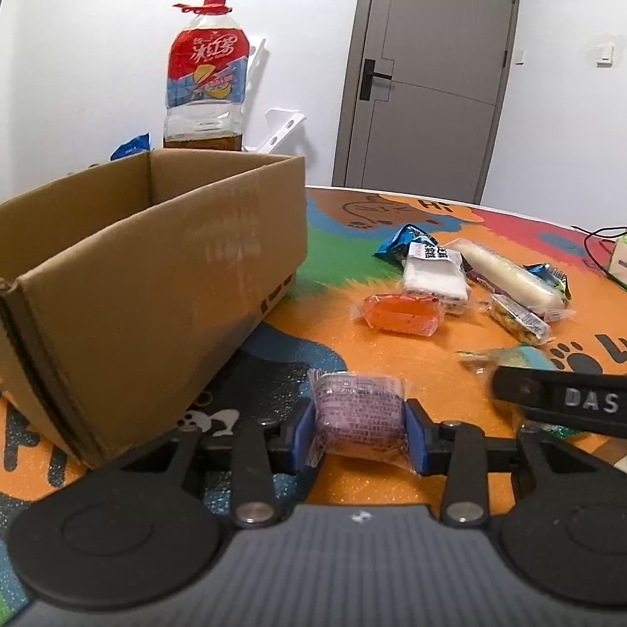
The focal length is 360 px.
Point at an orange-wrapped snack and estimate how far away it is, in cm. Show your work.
Position in the image: (415, 314)
Endpoints: (363, 307), (442, 318)
Span in pixels = sqrt((442 - 363)^2 + (318 - 307)^2) = 80 px
True span: about 5.3 cm
Distance = focal length * true span / span in pixels = 360 * 5.3 / 80 = 23.9 cm
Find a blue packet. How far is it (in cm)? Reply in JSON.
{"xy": [140, 144], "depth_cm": 150.2}
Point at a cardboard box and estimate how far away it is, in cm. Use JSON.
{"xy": [123, 277], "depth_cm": 9.8}
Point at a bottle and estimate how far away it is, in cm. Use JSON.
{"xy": [209, 53], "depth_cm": 31.3}
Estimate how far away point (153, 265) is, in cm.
11.1
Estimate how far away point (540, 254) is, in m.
0.434
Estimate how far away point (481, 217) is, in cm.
52.7
